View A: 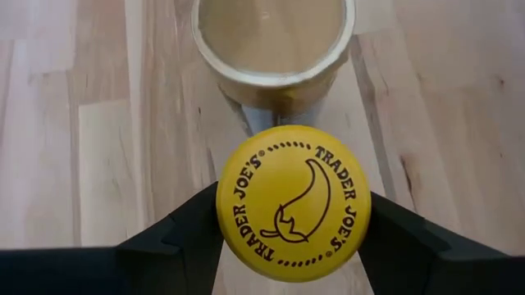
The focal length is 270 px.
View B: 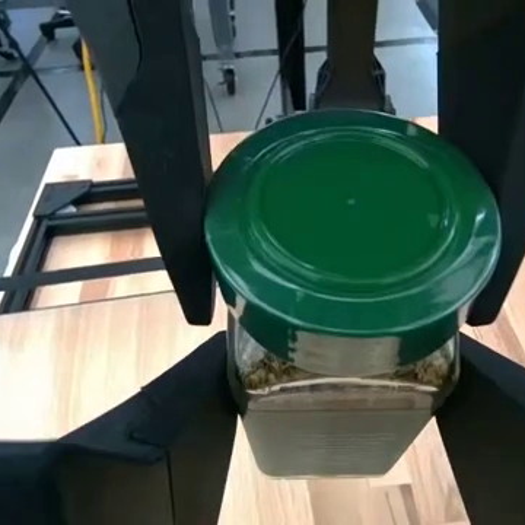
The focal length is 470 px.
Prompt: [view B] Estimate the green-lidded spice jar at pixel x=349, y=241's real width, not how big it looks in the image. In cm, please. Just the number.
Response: 3.5

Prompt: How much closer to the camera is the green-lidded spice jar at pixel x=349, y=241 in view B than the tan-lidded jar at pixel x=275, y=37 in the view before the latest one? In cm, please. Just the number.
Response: 2.7

